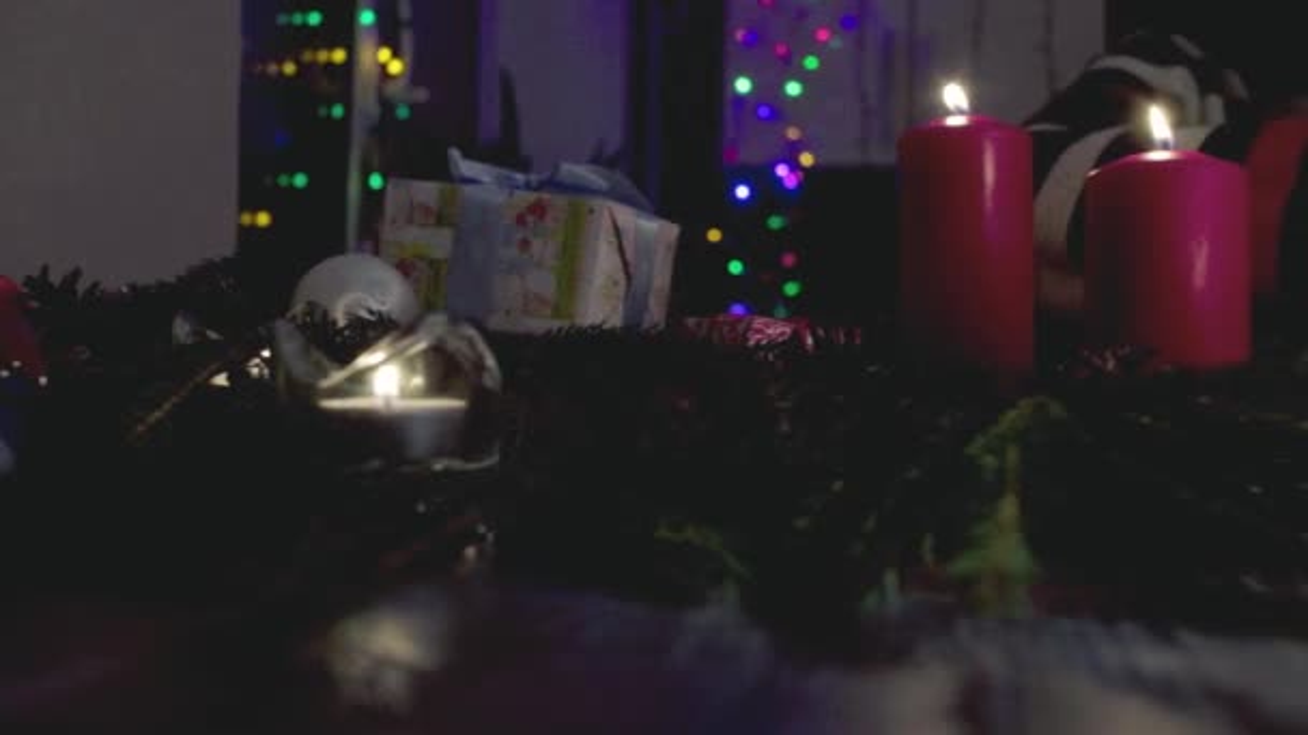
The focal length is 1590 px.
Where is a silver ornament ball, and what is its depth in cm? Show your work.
Position in the image: (358, 291)
Opposite edges: (297, 284), (416, 297)
Size in pixels = sqrt((416 - 297)^2 + (297 - 284)^2) = 120 px
Real size: about 6.1 cm
Distance = focal length * real size / size in pixels = 1590 * 6.1 / 120 = 80.8 cm
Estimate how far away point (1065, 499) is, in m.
0.49
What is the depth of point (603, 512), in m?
0.47
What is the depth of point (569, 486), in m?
0.47
